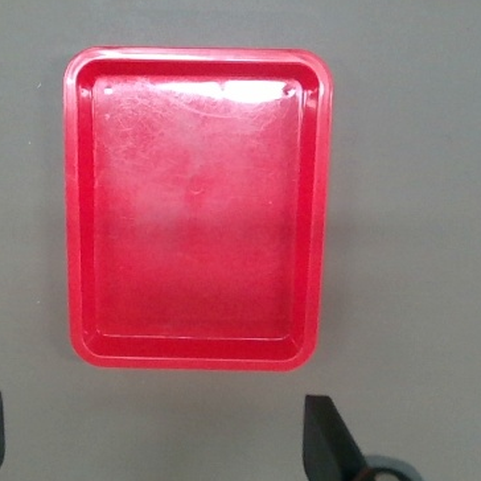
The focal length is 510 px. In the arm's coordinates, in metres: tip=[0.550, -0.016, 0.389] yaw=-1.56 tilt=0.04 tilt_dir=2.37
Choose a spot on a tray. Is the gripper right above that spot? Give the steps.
Tray: at (198, 146)
Going straight down, the gripper lands at: (188, 224)
Offset right in the image ≈ 0.012 m
Offset up in the image ≈ 0.083 m
Image right, in the arm's axes = (cos(yaw), sin(yaw)) = (cos(-1.56), sin(-1.56)) = (0.011, -1.000)
Image up, in the arm's axes = (-sin(yaw), cos(yaw)) = (1.000, 0.011)
Move = offset right × image right + offset up × image up = 0.012 × (0.011, -1.000) + 0.083 × (1.000, 0.011) = (0.083, -0.011) m
New position = tip + move = (0.550, -0.016) + (0.083, -0.011) = (0.633, -0.027) m
Length of the move = √(0.083² + (-0.011)²) = 0.084 m
Lined up (within 0.02 m)? 0.084 ≥ 0.02, so no
